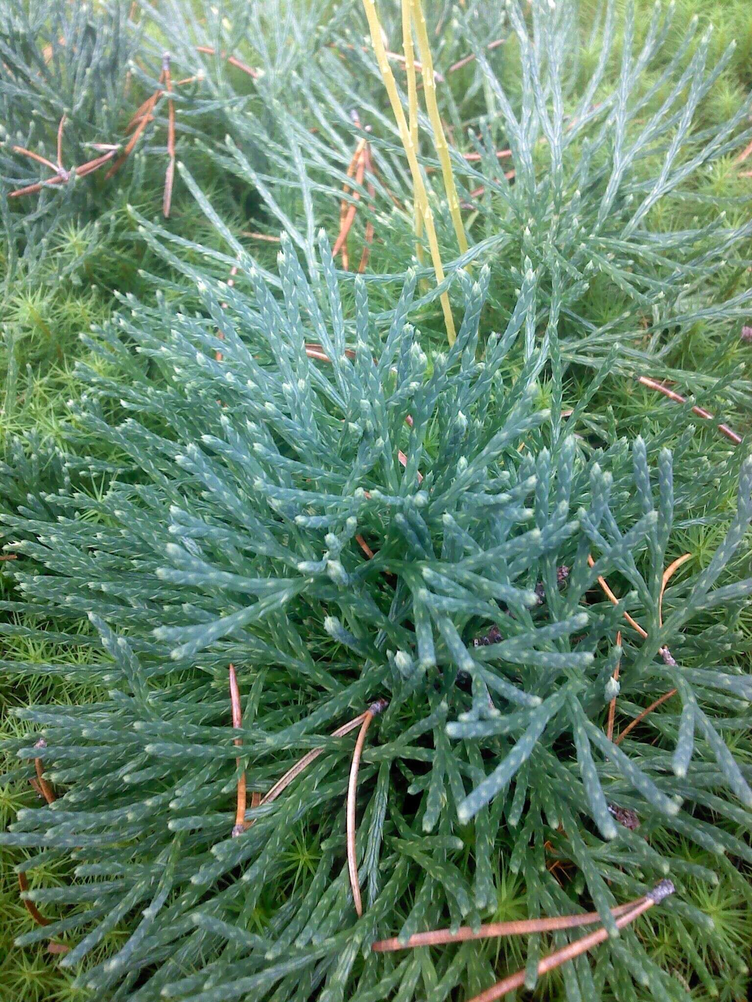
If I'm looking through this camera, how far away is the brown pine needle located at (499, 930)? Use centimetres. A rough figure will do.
13 centimetres

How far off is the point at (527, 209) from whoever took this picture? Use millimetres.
183 millimetres

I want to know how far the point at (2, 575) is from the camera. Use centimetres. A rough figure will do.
18 centimetres

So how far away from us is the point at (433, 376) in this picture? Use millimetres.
137 millimetres

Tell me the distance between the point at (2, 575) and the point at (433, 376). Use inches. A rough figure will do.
4 inches

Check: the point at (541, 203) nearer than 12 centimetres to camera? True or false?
false

